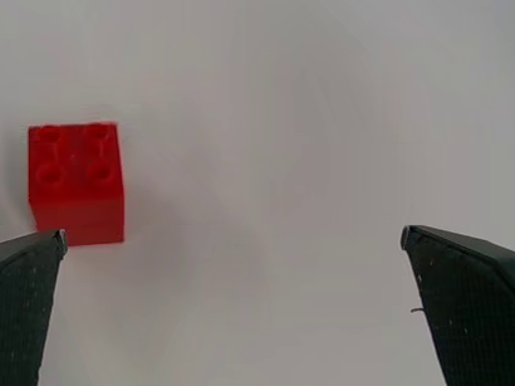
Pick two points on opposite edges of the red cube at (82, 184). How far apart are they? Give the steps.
Real size ≈ 2.8 cm
Opposite edges: (28, 187), (124, 182)
Size in the image = √((124 − 28)² + (187 − 182)²) = 96 px
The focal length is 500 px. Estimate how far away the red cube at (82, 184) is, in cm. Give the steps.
Depth = focal length × real size / size in the image = 500 × 2.8 / 96 = 14.6 cm
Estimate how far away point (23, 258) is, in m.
0.081
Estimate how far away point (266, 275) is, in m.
0.189
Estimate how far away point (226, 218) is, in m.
0.200
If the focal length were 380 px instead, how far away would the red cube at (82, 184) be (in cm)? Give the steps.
Depth = focal length × real size / size in the image = 380 × 2.8 / 96 = 11.1 cm
